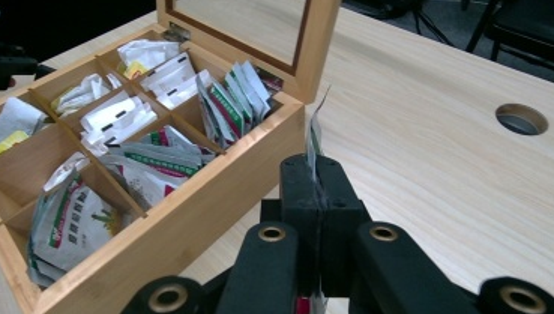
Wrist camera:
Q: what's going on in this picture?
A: a black gripper is holding a thin packet next to an open wooden box with compartments full of packets, on a light wood table.
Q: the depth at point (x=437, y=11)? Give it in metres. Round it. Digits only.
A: 1.76
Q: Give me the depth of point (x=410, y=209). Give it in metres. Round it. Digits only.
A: 0.29
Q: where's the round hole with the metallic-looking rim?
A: in the tabletop, on the right
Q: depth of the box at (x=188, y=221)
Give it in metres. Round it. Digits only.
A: 0.23
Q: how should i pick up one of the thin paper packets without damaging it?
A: pinch it gently by an edge so the paper doesn't tear or crush.
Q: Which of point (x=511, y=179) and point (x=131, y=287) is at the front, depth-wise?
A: point (x=131, y=287)
